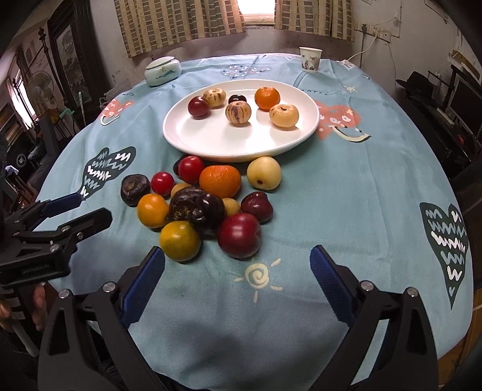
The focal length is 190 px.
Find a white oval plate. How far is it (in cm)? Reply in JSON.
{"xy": [211, 144], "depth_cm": 26.5}
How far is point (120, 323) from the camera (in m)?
0.044
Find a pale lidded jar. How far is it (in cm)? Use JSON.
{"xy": [163, 71], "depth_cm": 47.5}
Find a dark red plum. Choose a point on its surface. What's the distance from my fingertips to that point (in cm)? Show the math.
Where the fingertips would meet: at (240, 247), depth ≈ 12.9 cm
Dark red plum: at (239, 235), depth ≈ 15.0 cm
Forward = object depth − fingertip depth = 15.0 − 12.9 = 2.1 cm
Right of the fingertips ≈ 0.0 cm
Down from the fingertips ≈ -0.4 cm
Distance = √(forward² + right² + down²) = √(2.1² + 0.0² + (-0.4)²) = 2.1 cm
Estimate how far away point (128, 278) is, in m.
0.072
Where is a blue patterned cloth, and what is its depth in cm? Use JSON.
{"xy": [377, 180], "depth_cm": 19.9}
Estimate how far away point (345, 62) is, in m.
0.507
